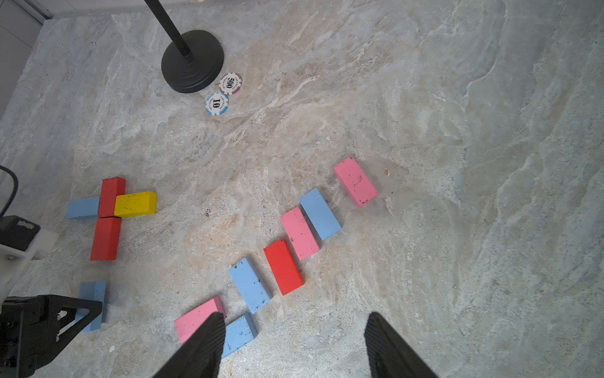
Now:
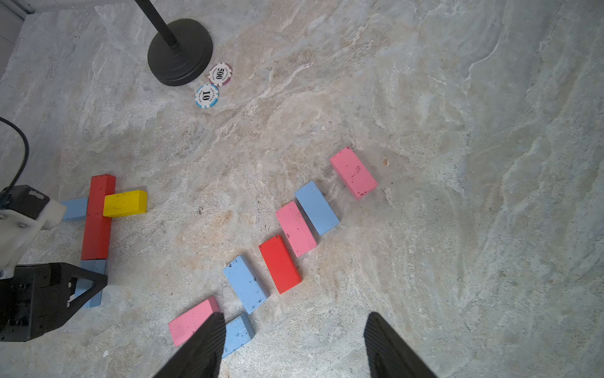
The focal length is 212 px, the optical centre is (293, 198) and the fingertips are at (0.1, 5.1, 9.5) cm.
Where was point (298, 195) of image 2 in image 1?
[302, 201]
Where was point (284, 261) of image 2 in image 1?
[288, 264]
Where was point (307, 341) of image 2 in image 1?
[307, 342]
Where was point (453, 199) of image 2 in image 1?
[450, 210]
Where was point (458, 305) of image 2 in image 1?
[453, 311]
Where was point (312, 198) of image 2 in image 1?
[316, 204]
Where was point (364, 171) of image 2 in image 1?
[366, 181]
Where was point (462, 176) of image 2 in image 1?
[458, 188]
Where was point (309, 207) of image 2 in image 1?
[313, 213]
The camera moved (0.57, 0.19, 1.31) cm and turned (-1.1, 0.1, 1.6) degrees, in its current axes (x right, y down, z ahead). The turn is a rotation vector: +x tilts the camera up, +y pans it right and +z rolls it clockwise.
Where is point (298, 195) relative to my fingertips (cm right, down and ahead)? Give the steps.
Same point in image 1: (302, 201)
Lens distortion: small
Without the rotation = (302, 201) rotated by (1.1, -0.1, -1.6) degrees = (302, 197)
Shift in x = 302 - 298 = 4 px, too small to triangulate
Depth ≈ 26.9 cm
Right of the camera = (x - centre x) × depth / focal length = (298 - 293) × 26.9 / 212 = 0.6 cm
Down from the camera = (y - centre y) × depth / focal length = (195 - 198) × 26.9 / 212 = -0.4 cm
Offset = (right, down, depth) - fingertips = (0.6, -0.4, 26.9) - (0.1, 5.1, 9.5) = (0.5, -5.5, 17.4) cm
If I closed now, would that point be between the fingertips? no
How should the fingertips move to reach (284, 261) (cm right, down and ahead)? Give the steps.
Same point in image 1: (288, 264)
Lens distortion: small
Without the rotation = (288, 264) rotated by (1.1, -0.1, -1.6) degrees = (289, 260)
Shift in x = 289 - 284 = 5 px, too small to triangulate
Depth ≈ 25.7 cm
Right of the camera ≈ -1.0 cm
Down from the camera ≈ 7.1 cm
Offset = (right, down, depth) - fingertips = (-1.0, 7.1, 25.7) - (0.1, 5.1, 9.5) = (-1.1, 2.0, 16.2) cm
If I closed now, would that point be between the fingertips? no
